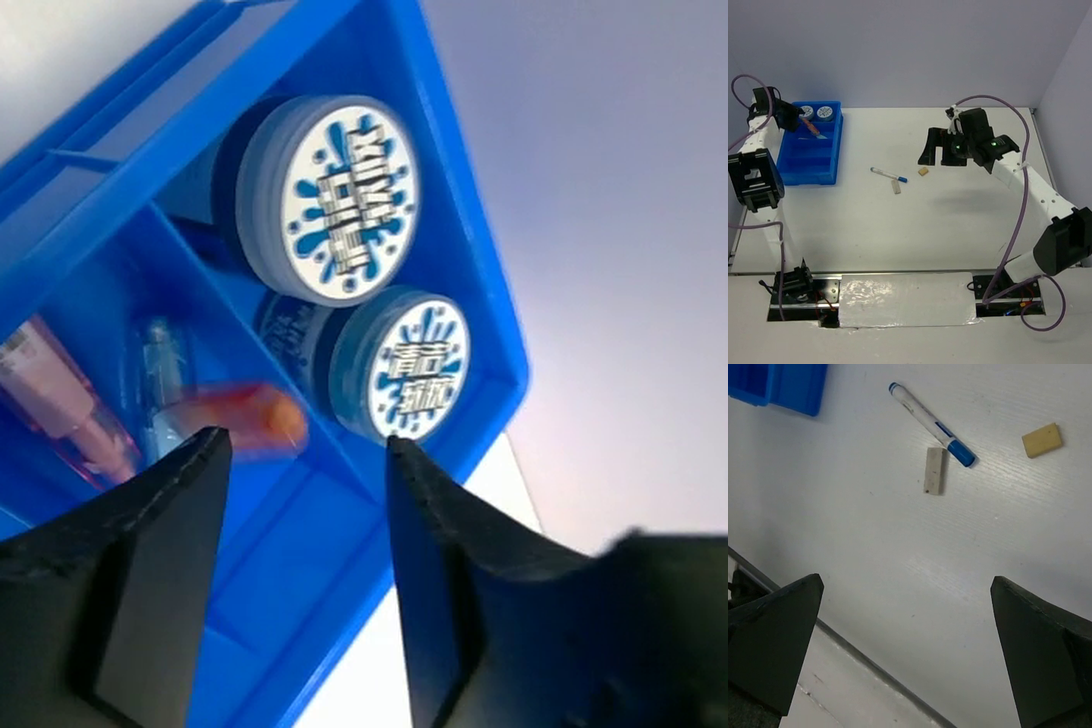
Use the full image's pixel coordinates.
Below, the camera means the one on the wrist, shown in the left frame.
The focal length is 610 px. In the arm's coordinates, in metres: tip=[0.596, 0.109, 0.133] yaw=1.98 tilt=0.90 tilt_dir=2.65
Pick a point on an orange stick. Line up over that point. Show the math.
Orange stick: pixel (244, 415)
Spot straight below the gripper: (108, 345)
Offset right in the picture ~ 0.016 m
Offset up in the picture ~ -0.013 m
Picture right, in the arm's axes = (cos(yaw), sin(yaw)) = (cos(1.98), sin(1.98)) = (-0.398, 0.917)
Picture up, in the arm's axes = (-sin(yaw), cos(yaw)) = (-0.917, -0.398)
Move = offset right * picture right + offset up * picture up = 0.016 * (-0.398, 0.917) + (-0.013) * (-0.917, -0.398) = (0.006, 0.020) m
Goal = tip + move = (0.596, 0.109) + (0.006, 0.020) = (0.602, 0.129) m
Length of the move = sqrt(0.006**2 + 0.020**2) = 0.021 m
Lined up before the move (within 0.02 m)? 0.021 >= 0.02, so no
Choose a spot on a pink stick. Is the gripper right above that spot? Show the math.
Pink stick: pixel (58, 396)
Spot straight below the gripper: (108, 345)
Offset right in the picture ~ -0.026 m
Offset up in the picture ~ -0.009 m
Picture right, in the arm's axes = (cos(yaw), sin(yaw)) = (cos(1.98), sin(1.98)) = (-0.398, 0.917)
Picture up, in the arm's axes = (-sin(yaw), cos(yaw)) = (-0.917, -0.398)
Move = offset right * picture right + offset up * picture up = -0.026 * (-0.398, 0.917) + (-0.009) * (-0.917, -0.398) = (0.019, -0.020) m
Goal = tip + move = (0.596, 0.109) + (0.019, -0.020) = (0.615, 0.089) m
Length of the move = sqrt(0.019**2 + (-0.020)**2) = 0.028 m
Lined up (within 0.02 m)? 0.028 >= 0.02, so no
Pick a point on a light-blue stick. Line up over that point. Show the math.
Light-blue stick: pixel (163, 396)
Spot straight below the gripper: (108, 345)
Offset right in the picture ~ 0.014 m
Offset up in the picture ~ -0.021 m
Picture right, in the arm's axes = (cos(yaw), sin(yaw)) = (cos(1.98), sin(1.98)) = (-0.398, 0.917)
Picture up, in the arm's axes = (-sin(yaw), cos(yaw)) = (-0.917, -0.398)
Move = offset right * picture right + offset up * picture up = 0.014 * (-0.398, 0.917) + (-0.021) * (-0.917, -0.398) = (0.014, 0.021) m
Goal = tip + move = (0.596, 0.109) + (0.014, 0.021) = (0.610, 0.130) m
Length of the move = sqrt(0.014**2 + 0.021**2) = 0.025 m
Lined up before the move (within 0.02 m)? 0.025 >= 0.02, so no
